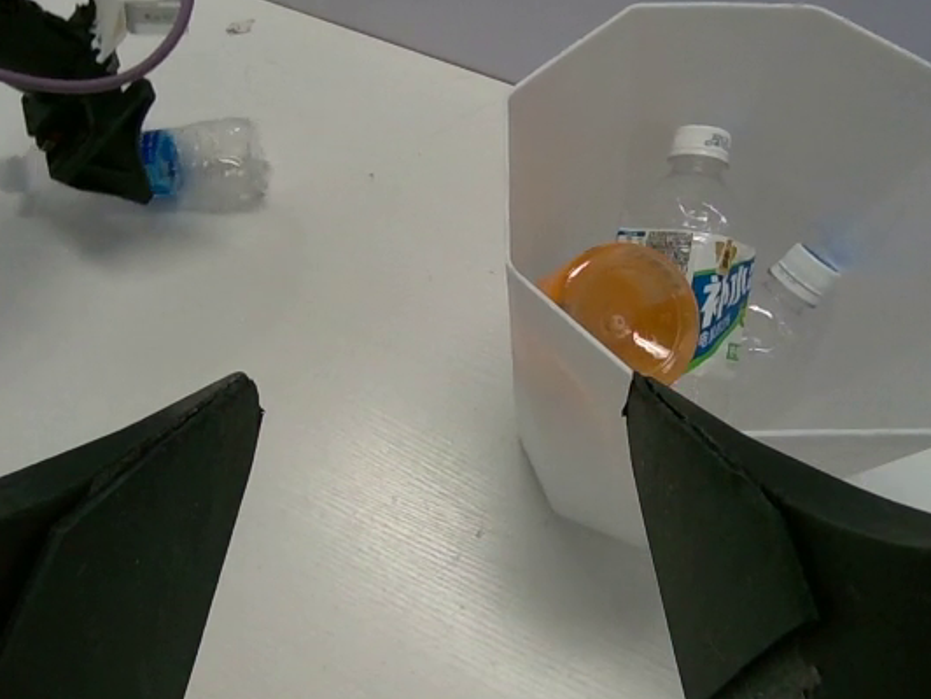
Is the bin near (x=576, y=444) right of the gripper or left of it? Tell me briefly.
For the bin near (x=576, y=444), it's right.
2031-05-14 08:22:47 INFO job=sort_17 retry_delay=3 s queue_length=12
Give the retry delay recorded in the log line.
3 s
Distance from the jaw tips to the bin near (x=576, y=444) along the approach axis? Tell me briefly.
75 mm more.
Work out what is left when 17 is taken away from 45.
Taking 17 away from 45 leaves 28.
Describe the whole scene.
A white container holding several plastic bottles, one of them with an orange look, stands on a white table. Another clear bottle with a blue label lies at the upper left, next to a dark gripper-like object. Two black gripper fingers reach in from the bottom corners.
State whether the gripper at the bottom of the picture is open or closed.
Open
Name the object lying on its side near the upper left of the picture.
A clear plastic bottle
